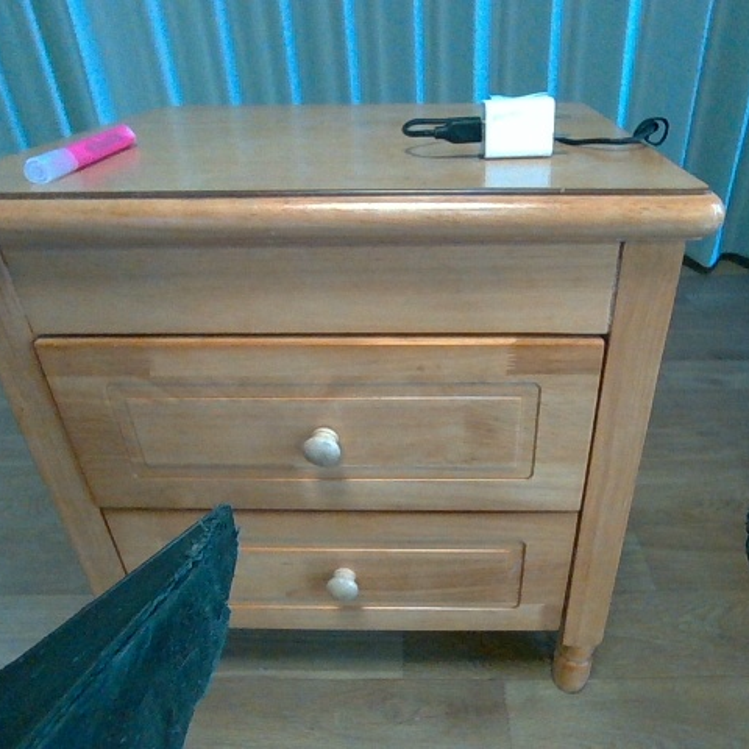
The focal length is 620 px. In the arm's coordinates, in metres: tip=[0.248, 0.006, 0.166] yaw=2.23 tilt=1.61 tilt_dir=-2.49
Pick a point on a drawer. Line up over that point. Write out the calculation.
Drawer: pixel (322, 422)
Where the gripper would land: below the picture
Error right in the picture ≈ -0.089 m
Error up in the picture ≈ 0.294 m
Picture right, in the arm's axes = (cos(yaw), sin(yaw)) = (cos(2.23), sin(2.23)) = (-0.612, 0.790)
Picture up, in the arm's axes = (-sin(yaw), cos(yaw)) = (-0.790, -0.612)
Move = error right × picture right + error up × picture up = -0.089 × (-0.612, 0.790) + 0.294 × (-0.790, -0.612) = (-0.178, -0.250) m
Goal = tip + move = (0.248, 0.006) + (-0.178, -0.250) = (0.070, -0.244) m
Distance to move = √((-0.178)² + (-0.250)²) = 0.307 m
Lined up already (within 0.02 m)? 0.307 ≥ 0.02, so no
